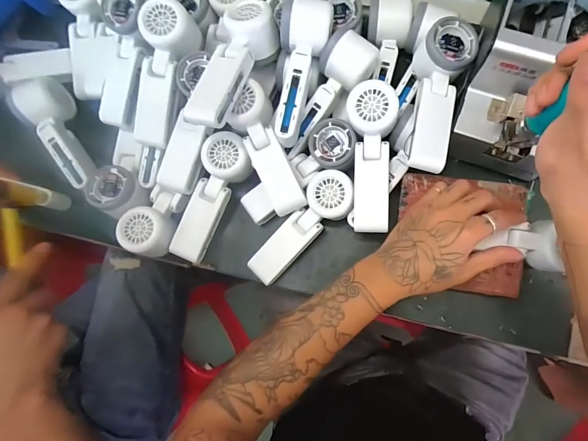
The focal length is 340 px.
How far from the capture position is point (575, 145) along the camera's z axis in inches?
8.41

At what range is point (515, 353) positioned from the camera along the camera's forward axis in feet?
1.775

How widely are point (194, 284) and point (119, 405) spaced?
217mm

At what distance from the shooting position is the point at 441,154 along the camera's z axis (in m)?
0.353

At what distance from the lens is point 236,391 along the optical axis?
35.0 cm

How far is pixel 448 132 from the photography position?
13.92 inches

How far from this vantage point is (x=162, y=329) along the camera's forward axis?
23.78 inches

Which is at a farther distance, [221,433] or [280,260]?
[280,260]

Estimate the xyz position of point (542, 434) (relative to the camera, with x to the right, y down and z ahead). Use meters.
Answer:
(0.764, 0.659, 0.962)

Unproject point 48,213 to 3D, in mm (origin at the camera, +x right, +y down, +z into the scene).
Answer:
(-318, -10, 484)

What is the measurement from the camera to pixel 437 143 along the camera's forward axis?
0.355m

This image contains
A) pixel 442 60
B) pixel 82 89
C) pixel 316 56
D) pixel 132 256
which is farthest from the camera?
pixel 132 256

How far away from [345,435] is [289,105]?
0.444 m

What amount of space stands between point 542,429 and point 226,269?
1.151 meters

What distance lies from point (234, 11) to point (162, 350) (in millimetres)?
523

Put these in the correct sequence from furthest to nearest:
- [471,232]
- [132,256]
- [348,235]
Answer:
[132,256] → [348,235] → [471,232]

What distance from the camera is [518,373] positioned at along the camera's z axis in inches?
20.68

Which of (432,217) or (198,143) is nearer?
(432,217)

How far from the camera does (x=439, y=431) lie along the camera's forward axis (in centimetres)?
47.4

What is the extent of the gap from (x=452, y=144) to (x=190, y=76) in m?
0.338

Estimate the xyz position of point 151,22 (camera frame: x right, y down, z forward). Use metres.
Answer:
(-0.162, -0.229, 0.411)

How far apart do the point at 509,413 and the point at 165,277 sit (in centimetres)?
62.2

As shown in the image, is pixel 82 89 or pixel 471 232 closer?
pixel 471 232
